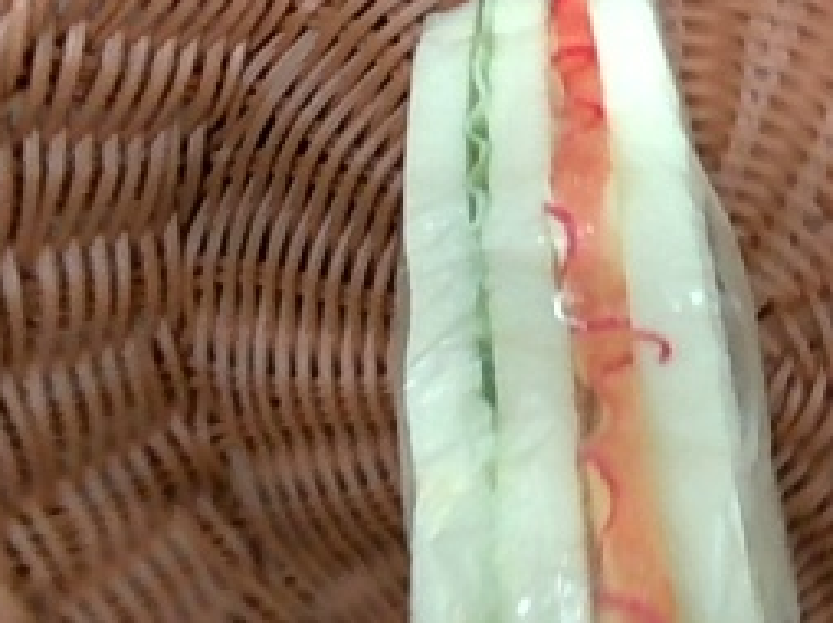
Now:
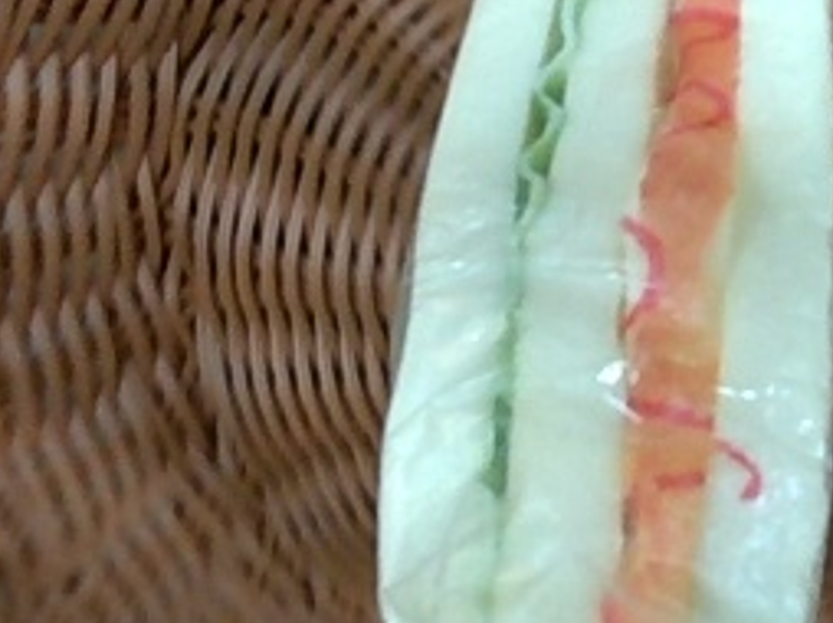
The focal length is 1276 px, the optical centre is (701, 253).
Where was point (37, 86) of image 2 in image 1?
[64, 268]
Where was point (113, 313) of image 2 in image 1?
[155, 458]
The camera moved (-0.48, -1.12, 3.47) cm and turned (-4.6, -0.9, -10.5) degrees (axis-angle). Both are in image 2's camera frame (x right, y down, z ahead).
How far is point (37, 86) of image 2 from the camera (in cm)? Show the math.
Match in image 1: (64, 268)
Lens distortion: small
Without the rotation = (64, 268) rotated by (4.6, 0.9, 10.5) degrees = (102, 52)
Disparity in x = 102 - 37 = 65 px
Pixels from centre = 102 - 701 = -599 px
Depth = (focal length * move right - pixels from centre * move ahead) / disparity = (1276 * (-0.48) - (-599) * 3.47) / 65 = (-612.48 - (-2078.53)) / 65 = 1466.05 / 65 = 22.6 cm
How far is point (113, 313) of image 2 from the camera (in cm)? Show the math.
Match in image 1: (155, 458)
Lens distortion: small
Without the rotation = (155, 458) rotated by (4.6, 0.9, 10.5) degrees = (163, 254)
Disparity in y = 254 - 313 = -59 px
Pixels from centre = 254 - 253 = 1 px
Depth = (focal length * move down - pixels from centre * move ahead) / disparity = (1276 * (-1.12) - 1 * 3.47) / (-59) = (-1429.12 - 3.47) / (-59) = -1432.59 / (-59) = 24.3 cm
